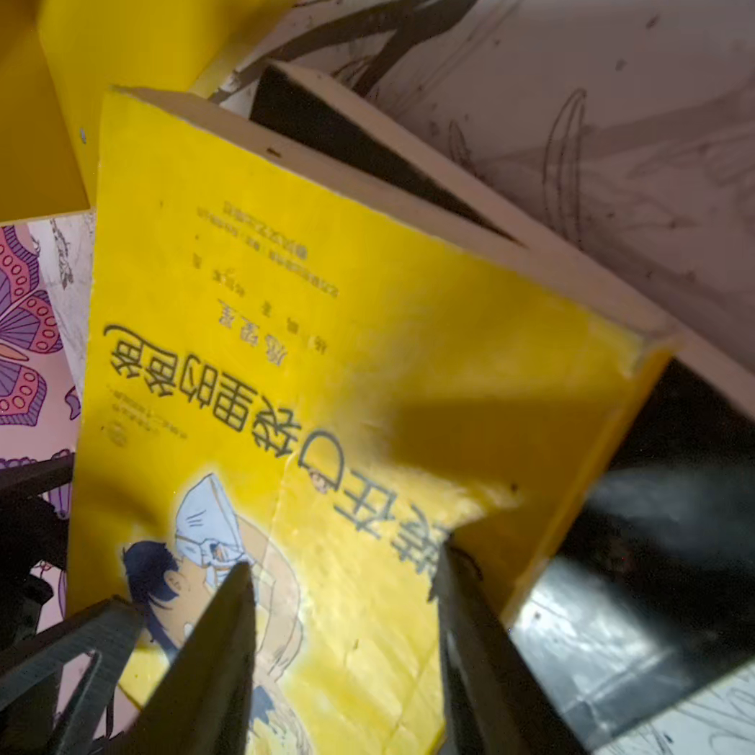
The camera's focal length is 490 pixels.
1. Depth to the yellow cartoon book at [354, 384], please.
4.0in
2. how far should the hand go to the side and up or down to be in front of the yellow cartoon book at [354, 384]
Right 0.1in, up 1.2in
